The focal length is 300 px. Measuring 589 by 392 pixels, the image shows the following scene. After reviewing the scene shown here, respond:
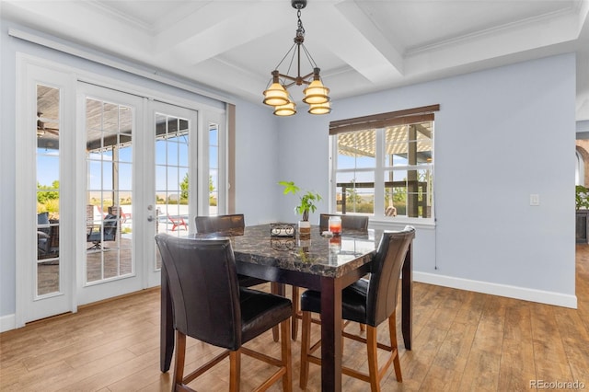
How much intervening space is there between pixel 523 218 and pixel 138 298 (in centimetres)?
421

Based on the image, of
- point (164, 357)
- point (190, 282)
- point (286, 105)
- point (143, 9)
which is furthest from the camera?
point (143, 9)

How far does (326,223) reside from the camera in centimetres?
276

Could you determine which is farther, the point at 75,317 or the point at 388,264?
the point at 75,317

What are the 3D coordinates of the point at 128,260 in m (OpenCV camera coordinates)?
(-1.82, 0.71, 3.32)

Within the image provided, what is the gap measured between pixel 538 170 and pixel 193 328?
3592 mm

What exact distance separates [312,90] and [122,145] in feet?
7.49

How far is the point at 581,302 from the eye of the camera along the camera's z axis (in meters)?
3.13

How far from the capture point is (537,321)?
2688mm

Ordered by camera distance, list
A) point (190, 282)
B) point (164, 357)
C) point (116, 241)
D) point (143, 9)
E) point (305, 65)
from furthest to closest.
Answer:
point (305, 65)
point (116, 241)
point (143, 9)
point (164, 357)
point (190, 282)

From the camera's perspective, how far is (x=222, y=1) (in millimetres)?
2467

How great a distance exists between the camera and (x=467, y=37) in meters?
3.20

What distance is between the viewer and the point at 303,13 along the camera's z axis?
2.36 meters

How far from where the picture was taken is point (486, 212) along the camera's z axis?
3.45 meters

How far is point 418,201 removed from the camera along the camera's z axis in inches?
155

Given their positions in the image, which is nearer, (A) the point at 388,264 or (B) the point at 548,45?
(A) the point at 388,264

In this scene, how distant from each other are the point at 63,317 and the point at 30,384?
108cm

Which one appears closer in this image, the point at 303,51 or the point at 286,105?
the point at 286,105

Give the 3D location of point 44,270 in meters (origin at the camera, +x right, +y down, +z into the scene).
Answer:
(-2.21, 0.66, 2.68)

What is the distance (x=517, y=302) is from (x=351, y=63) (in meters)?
3.09

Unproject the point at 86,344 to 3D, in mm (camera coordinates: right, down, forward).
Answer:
(-1554, 1108, 2254)

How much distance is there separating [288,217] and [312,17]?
321 centimetres

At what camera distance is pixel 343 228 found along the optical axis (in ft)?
8.32
